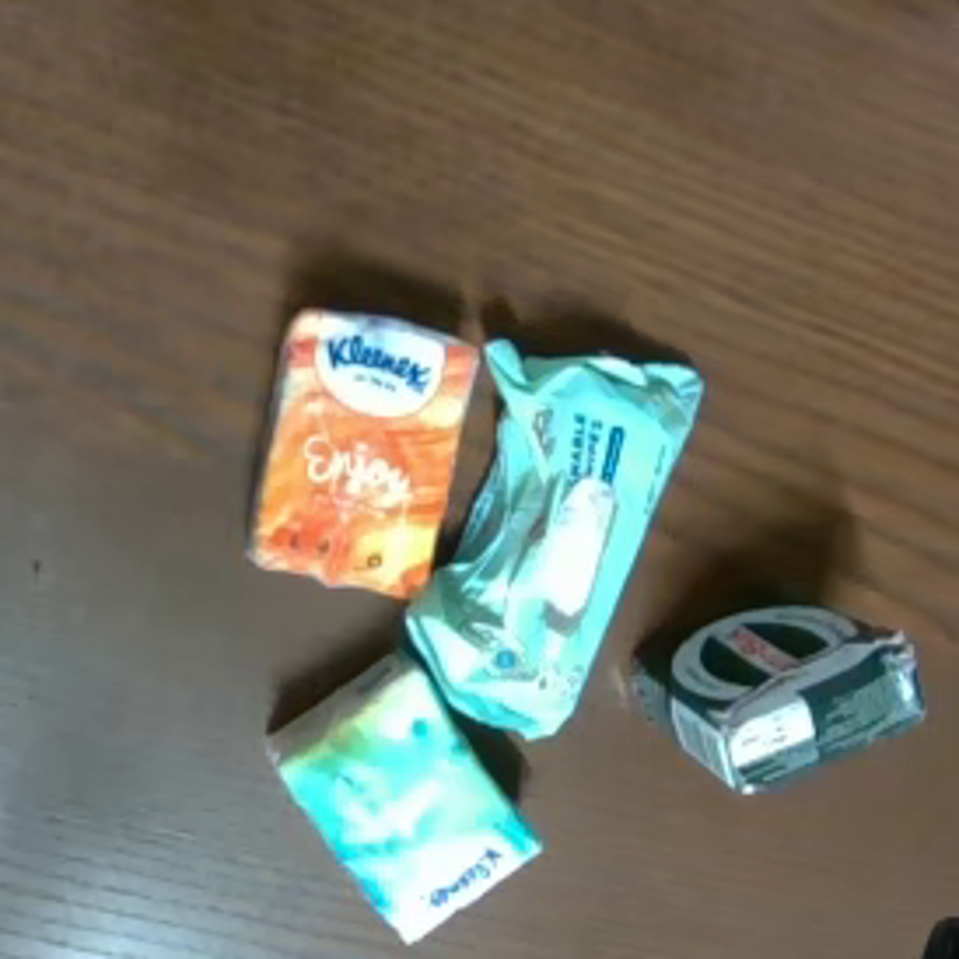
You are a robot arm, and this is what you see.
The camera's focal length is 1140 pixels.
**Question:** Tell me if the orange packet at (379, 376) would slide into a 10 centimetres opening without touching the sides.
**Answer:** Yep.

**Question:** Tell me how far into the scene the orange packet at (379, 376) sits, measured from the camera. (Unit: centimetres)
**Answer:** 31.3

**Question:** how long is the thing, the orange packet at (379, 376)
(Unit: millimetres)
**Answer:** 74

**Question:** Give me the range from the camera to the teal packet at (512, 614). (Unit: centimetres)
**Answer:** 32.8

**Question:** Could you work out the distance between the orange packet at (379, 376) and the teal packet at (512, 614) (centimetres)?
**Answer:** 7.8

